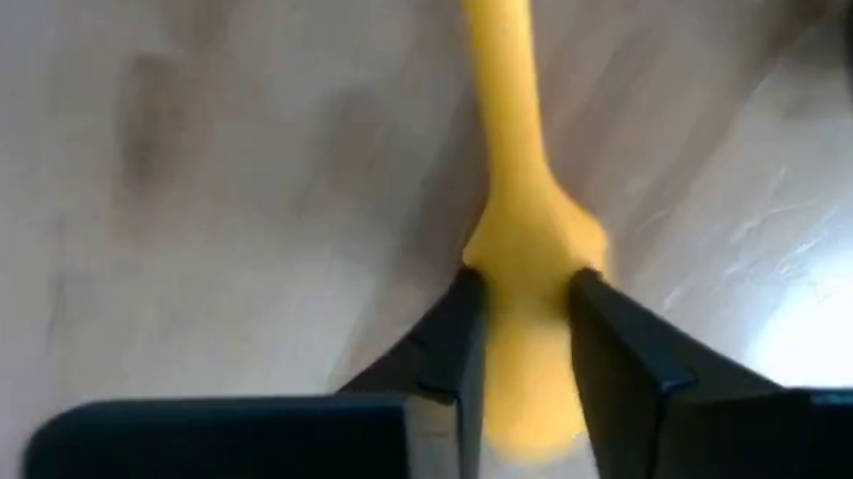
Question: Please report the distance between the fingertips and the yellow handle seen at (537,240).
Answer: 21 mm

